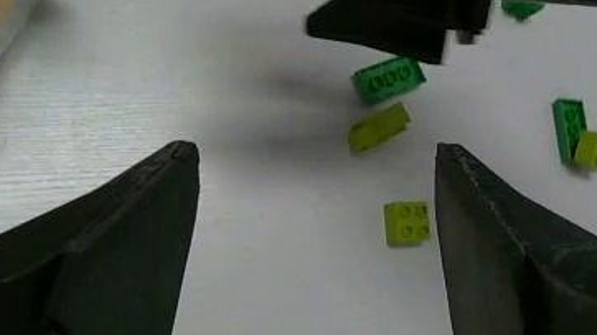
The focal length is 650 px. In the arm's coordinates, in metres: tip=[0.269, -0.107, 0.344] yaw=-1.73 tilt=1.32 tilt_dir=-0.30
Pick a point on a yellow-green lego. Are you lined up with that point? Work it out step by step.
Yellow-green lego: pixel (406, 217)
Where the gripper would land if lowered straight down: (90, 283)
Gap right in the picture ≈ 0.232 m
Gap up in the picture ≈ 0.063 m
Picture right, in the arm's axes = (cos(yaw), sin(yaw)) = (cos(-1.73), sin(-1.73)) = (-0.159, -0.987)
Picture up, in the arm's axes = (-sin(yaw), cos(yaw)) = (0.987, -0.159)
Move = gap right * picture right + gap up * picture up = 0.232 * (-0.159, -0.987) + 0.063 * (0.987, -0.159) = (0.025, -0.239) m
New position = tip + move = (0.269, -0.107) + (0.025, -0.239) = (0.294, -0.346) m
Distance to move = sqrt(0.025^2 + (-0.239)^2) = 0.240 m
Lined up (within 0.02 m)? 0.240 >= 0.02, so no
